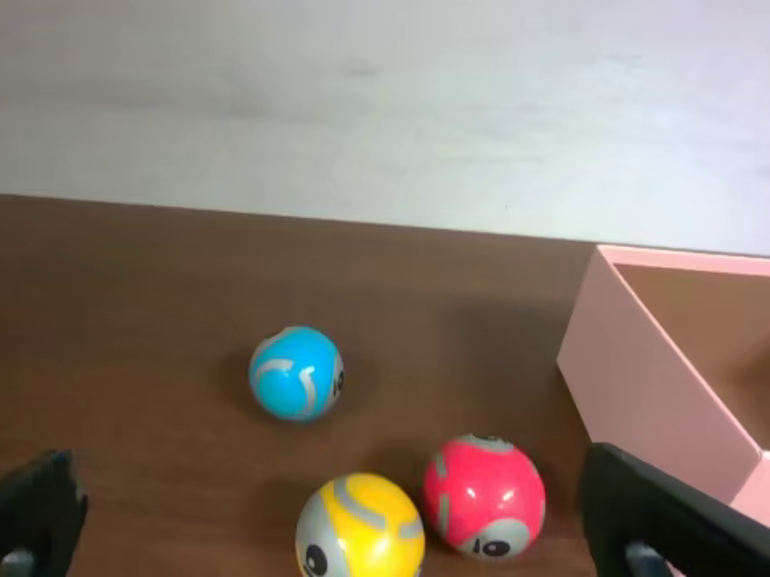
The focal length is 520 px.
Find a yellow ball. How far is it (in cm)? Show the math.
Location: (360, 539)
Edge pixels: (297, 524), (421, 524)
Size in the image = 421 − 297 = 124 px
Actual size ≈ 5.6 cm
Depth = focal length × actual size / size in the image = 520 × 5.6 / 124 = 23.5 cm
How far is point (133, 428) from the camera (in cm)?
33.4
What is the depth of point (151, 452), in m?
0.318
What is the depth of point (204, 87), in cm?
58.3
